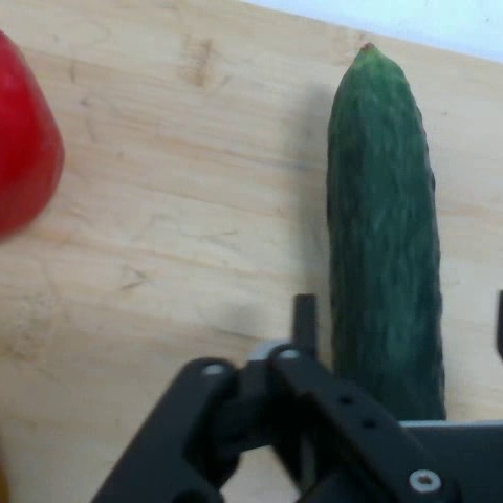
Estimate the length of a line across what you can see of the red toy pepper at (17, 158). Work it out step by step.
Real size ≈ 6.1 cm
Edges: (17, 48), (17, 231)
Size in the image = 231 − 48 = 183 px
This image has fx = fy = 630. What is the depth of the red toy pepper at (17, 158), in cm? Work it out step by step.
Depth = focal length × real size ÷ size in the image = 630 × 6.1 ÷ 183 = 21.0 cm
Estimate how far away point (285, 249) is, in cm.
24.9
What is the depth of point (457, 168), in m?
0.269
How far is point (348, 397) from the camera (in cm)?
11.9
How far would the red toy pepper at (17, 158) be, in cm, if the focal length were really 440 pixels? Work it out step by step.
Depth = focal length × real size ÷ size in the image = 440 × 6.1 ÷ 183 = 14.7 cm
